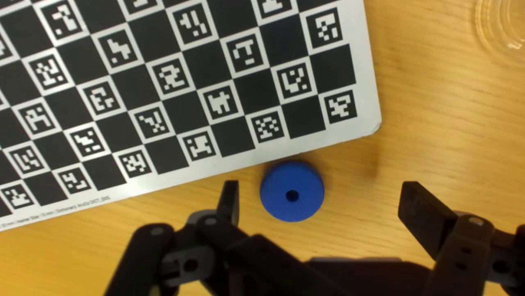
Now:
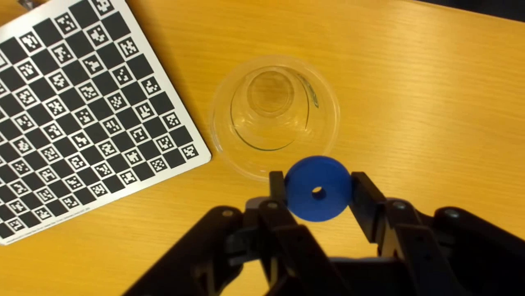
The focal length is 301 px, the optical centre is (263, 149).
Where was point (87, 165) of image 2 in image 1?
[121, 108]
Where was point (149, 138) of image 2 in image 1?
[265, 65]
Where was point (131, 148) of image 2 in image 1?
[222, 83]
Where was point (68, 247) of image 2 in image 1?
[55, 264]
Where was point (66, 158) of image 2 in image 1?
[81, 88]
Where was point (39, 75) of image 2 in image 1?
out of view
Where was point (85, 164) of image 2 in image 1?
[118, 105]
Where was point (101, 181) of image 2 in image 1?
[143, 146]
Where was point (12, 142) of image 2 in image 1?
out of view
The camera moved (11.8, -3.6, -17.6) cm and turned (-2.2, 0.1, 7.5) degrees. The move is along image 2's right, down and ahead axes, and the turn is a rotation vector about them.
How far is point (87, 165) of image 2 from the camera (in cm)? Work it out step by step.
Same point in image 1: (121, 108)
Lens distortion: small
Corrected for the turn = (121, 108) rotated by (2.2, -0.1, -7.5) degrees = (115, 115)
Shift in y = 115 - 165 = -50 px
Pixels from centre = 115 - 149 = -34 px
Depth = (focal length * move down - pixels from centre * move ahead) / shift = (301 * (-3.6) - (-34) * (-17.6)) / (-50) = (-1083.6 - 598.4) / (-50) = -1682 / (-50) = 33.6 cm
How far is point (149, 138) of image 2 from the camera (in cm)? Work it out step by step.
Same point in image 1: (265, 65)
Lens distortion: small
Corrected for the turn = (265, 65) rotated by (2.2, -0.1, -7.5) degrees = (253, 53)
Shift in x = 253 - 149 = 104 px
Pixels from centre = 253 - 263 = -10 px
Depth = (focal length * move right - pixels from centre * move ahead) / shift = (301 * 11.8 - (-10) * (-17.6)) / 104 = (3551.8 - 176) / 104 = 3375.8 / 104 = 32.5 cm
